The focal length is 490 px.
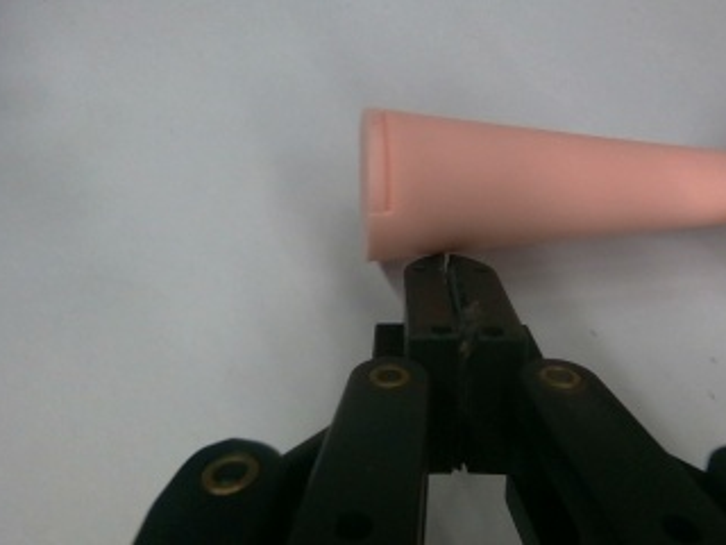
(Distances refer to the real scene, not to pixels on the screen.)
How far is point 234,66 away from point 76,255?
65 mm

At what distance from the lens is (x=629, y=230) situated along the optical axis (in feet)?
0.318

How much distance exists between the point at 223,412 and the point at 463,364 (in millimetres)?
58

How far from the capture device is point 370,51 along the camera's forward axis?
0.470 ft

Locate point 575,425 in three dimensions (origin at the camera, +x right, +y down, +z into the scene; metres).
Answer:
(0.026, 0.019, 0.059)

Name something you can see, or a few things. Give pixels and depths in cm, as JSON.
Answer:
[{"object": "pink hairbrush", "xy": [550, 180], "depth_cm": 8.0}]

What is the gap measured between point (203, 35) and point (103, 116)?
0.037 metres

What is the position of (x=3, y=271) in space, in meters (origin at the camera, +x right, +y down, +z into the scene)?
(-0.082, 0.000, 0.118)

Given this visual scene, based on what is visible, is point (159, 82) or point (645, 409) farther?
point (159, 82)

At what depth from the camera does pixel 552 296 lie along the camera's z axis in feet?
0.382

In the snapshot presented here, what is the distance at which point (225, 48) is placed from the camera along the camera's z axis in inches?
5.61

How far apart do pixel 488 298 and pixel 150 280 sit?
7.9 cm

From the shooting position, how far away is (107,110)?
13.4 centimetres

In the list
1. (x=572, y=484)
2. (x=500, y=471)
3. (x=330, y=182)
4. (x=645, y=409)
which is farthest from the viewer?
(x=330, y=182)

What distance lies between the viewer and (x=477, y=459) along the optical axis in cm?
7.4

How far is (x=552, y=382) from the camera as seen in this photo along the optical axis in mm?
67

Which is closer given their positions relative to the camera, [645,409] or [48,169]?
[645,409]

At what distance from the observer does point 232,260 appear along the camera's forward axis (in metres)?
0.119
